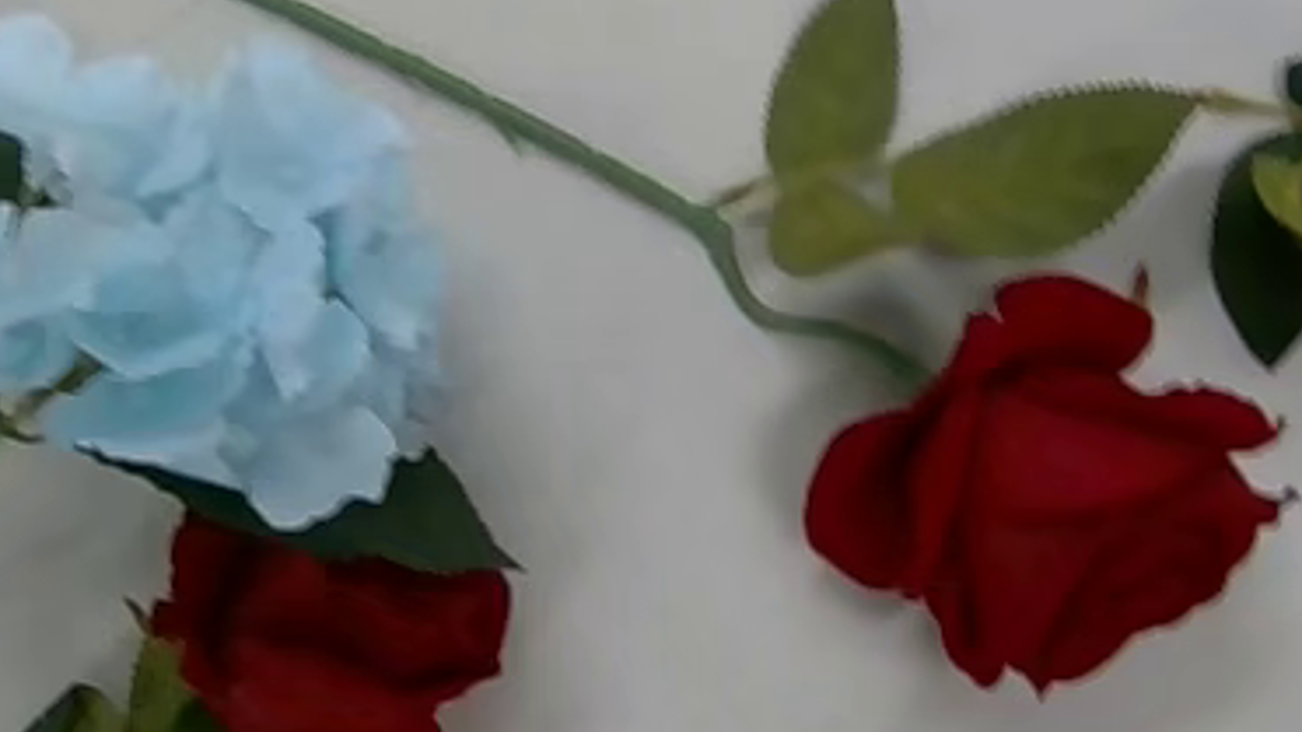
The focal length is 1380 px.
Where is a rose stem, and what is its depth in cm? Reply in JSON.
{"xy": [719, 239], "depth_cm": 36.2}
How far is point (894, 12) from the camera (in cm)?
36.2
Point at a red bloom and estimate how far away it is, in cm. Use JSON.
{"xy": [1034, 502], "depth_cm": 27.8}
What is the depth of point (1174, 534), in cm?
27.6
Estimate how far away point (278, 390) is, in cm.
27.6
